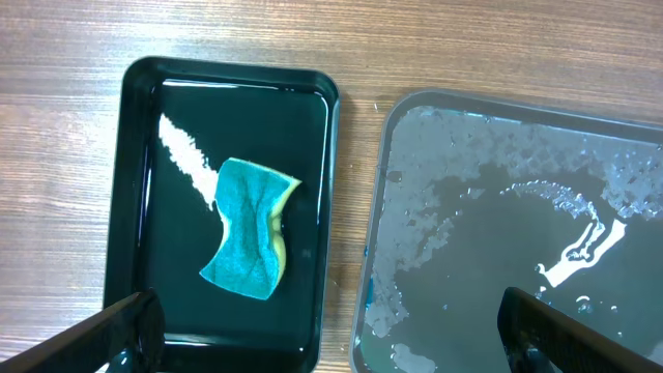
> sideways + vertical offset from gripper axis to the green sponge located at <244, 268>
3.0 inches left and 4.8 inches down
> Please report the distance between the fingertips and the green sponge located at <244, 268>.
roughly 8.5 inches
